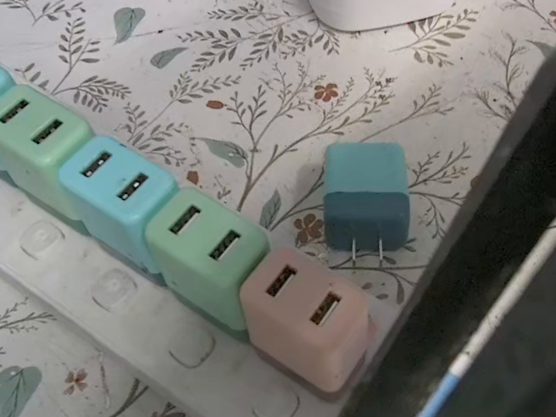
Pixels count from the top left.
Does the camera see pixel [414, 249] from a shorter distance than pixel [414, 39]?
yes
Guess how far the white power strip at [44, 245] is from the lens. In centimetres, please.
26.7
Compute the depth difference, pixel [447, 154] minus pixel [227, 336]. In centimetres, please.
8.0
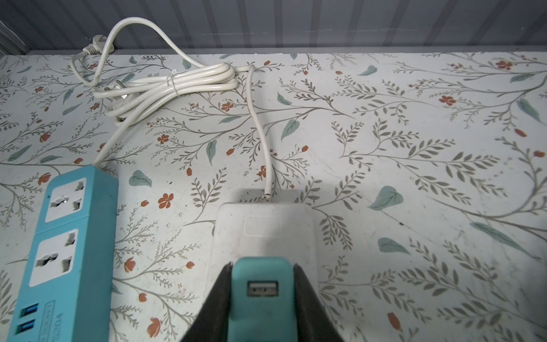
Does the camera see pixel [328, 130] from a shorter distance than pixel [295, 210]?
no
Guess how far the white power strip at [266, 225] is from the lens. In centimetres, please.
14.8
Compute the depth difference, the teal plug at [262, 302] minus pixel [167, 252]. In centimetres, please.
-10.4
